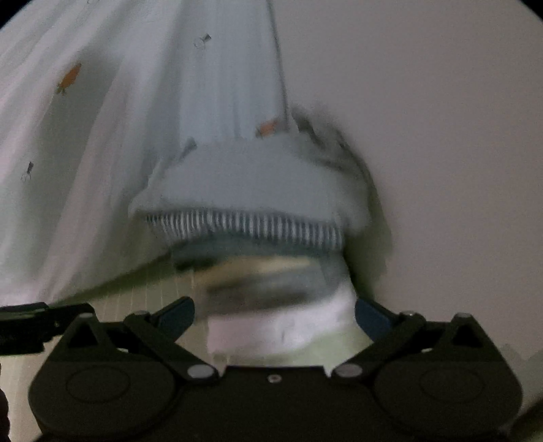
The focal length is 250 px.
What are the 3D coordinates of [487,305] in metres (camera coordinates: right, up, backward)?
(0.221, -0.073, -0.190)

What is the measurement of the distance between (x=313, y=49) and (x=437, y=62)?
0.247 metres

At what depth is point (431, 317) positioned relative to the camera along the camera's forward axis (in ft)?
0.924

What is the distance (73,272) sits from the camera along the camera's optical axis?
435 mm

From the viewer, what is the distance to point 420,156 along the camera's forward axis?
23.8cm

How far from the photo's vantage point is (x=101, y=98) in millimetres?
334

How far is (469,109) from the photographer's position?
155mm

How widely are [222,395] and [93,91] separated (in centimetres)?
53.2

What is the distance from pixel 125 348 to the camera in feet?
0.242

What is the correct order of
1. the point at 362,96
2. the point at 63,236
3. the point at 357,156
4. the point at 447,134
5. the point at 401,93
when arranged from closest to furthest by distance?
1. the point at 447,134
2. the point at 401,93
3. the point at 362,96
4. the point at 357,156
5. the point at 63,236

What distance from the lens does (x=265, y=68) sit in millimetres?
449

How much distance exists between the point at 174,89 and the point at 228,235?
1.092 feet

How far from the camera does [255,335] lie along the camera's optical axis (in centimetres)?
33.7

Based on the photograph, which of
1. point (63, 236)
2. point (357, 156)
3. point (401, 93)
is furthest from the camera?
point (63, 236)

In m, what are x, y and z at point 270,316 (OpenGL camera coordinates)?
(-0.011, -0.112, -0.343)

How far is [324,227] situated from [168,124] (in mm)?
358

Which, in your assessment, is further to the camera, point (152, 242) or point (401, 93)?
point (152, 242)

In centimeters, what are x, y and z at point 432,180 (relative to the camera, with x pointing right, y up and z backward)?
(16.8, 6.0, -23.3)

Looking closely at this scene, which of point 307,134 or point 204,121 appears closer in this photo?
point 307,134

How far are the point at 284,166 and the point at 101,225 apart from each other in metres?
0.381

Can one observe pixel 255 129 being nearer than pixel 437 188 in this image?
No

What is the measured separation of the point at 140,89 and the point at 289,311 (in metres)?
0.461

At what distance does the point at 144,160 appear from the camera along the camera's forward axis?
412 millimetres
